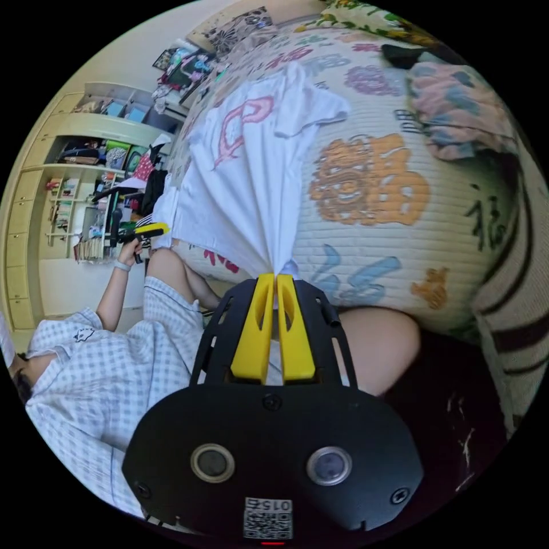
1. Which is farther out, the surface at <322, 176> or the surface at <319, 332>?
The surface at <322, 176> sits farther back.
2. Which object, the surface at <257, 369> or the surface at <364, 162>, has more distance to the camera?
The surface at <364, 162> is farther.
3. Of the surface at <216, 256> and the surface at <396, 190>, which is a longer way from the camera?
Probably the surface at <216, 256>.
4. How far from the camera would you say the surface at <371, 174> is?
Approximately 185 millimeters.
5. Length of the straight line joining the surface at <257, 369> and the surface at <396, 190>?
approx 268 millimeters
